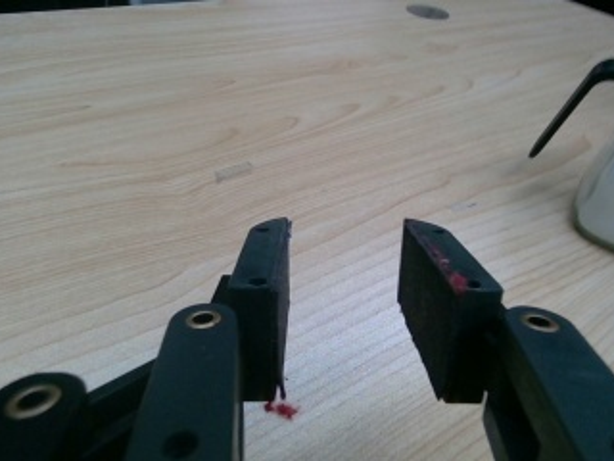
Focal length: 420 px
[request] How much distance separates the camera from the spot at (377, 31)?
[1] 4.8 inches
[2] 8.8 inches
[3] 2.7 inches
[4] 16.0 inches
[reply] 4
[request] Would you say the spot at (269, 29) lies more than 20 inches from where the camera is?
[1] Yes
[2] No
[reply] 2
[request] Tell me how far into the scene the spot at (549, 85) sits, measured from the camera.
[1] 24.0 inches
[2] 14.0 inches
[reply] 2
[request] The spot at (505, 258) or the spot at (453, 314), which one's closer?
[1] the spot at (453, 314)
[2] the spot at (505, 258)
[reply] 1
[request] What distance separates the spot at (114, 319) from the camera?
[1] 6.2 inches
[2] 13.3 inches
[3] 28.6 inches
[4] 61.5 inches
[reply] 1
